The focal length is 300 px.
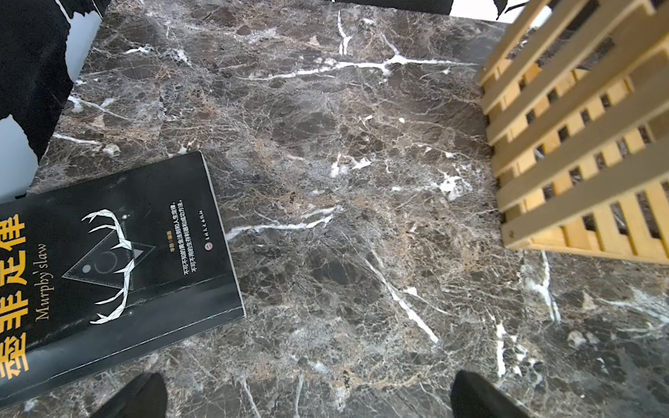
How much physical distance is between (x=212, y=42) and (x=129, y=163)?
0.554 feet

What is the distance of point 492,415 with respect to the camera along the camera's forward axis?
0.259ft

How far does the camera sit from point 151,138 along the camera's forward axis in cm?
28.4

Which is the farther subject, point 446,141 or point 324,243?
point 446,141

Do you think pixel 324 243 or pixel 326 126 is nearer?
pixel 324 243

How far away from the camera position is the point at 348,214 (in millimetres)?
287

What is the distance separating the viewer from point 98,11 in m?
0.370

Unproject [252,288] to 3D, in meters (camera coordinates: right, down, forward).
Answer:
(-0.071, 0.063, 0.247)

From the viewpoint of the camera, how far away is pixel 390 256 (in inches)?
10.95

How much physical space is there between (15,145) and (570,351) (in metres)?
0.541

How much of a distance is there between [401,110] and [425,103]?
3.2 cm

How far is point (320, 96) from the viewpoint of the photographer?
0.337m

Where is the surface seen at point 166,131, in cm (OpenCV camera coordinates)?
(-17.2, -7.3, 29.0)

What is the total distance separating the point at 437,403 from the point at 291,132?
0.859 ft

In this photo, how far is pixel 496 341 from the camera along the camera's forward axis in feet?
0.864

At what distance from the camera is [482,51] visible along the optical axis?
1.326 feet

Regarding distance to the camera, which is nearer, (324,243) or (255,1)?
(324,243)

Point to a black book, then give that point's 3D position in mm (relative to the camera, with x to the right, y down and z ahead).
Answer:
(72, 281), at (-203, 52, 212)

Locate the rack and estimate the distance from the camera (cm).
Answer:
[608, 142], 21.7 cm
